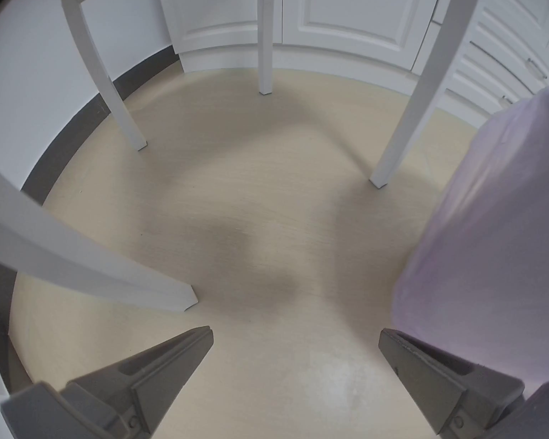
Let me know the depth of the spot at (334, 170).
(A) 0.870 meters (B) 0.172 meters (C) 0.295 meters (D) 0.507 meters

(C) 0.295 meters

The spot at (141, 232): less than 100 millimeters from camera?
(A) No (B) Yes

(A) No

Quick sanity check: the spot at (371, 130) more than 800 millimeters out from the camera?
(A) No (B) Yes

(A) No

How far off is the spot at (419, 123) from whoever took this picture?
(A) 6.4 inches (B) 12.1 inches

(A) 6.4 inches

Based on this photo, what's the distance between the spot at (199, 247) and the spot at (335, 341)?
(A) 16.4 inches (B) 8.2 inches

(B) 8.2 inches

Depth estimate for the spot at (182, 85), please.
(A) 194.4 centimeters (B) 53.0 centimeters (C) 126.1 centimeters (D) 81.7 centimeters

(B) 53.0 centimeters

